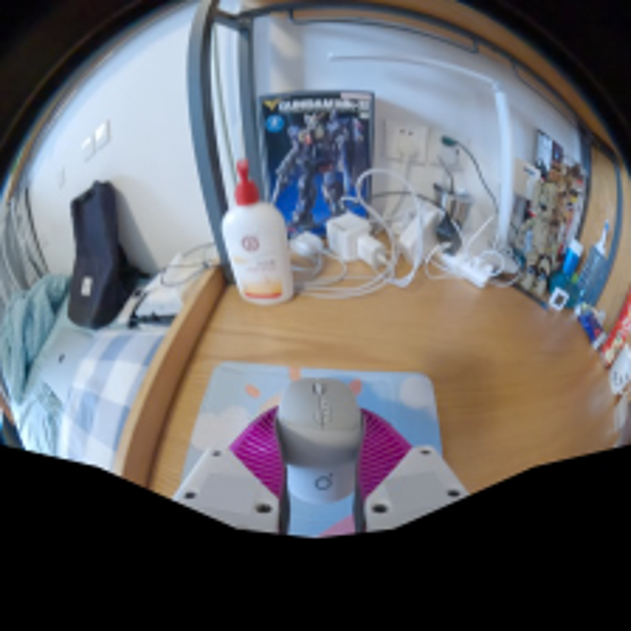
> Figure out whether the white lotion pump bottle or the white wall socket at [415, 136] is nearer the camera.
The white lotion pump bottle.
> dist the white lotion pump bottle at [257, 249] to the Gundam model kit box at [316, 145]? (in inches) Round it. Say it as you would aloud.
Nine inches.
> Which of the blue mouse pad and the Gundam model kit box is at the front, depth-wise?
The blue mouse pad.
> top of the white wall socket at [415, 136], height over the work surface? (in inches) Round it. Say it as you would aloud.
Ten inches.
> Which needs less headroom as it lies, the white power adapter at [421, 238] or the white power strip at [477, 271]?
The white power strip.
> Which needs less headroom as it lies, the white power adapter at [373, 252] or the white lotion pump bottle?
The white power adapter.
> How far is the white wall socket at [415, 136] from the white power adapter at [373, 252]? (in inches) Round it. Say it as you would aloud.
Ten inches.
